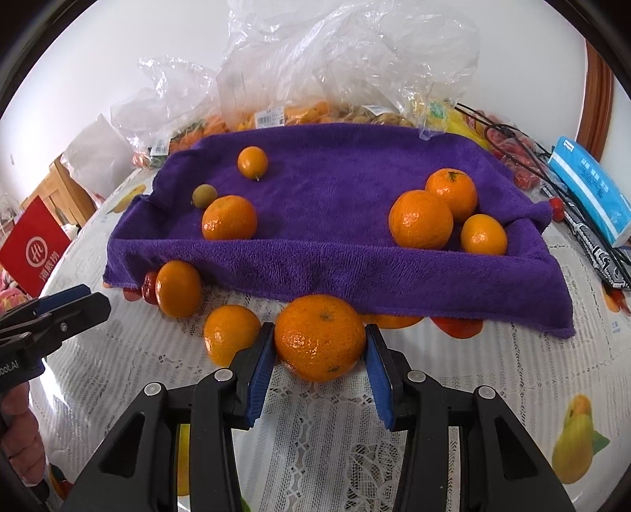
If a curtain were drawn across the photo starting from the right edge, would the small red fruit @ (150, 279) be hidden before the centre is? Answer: No.
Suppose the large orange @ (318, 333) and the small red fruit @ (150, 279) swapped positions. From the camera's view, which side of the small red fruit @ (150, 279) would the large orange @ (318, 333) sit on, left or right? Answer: Left.
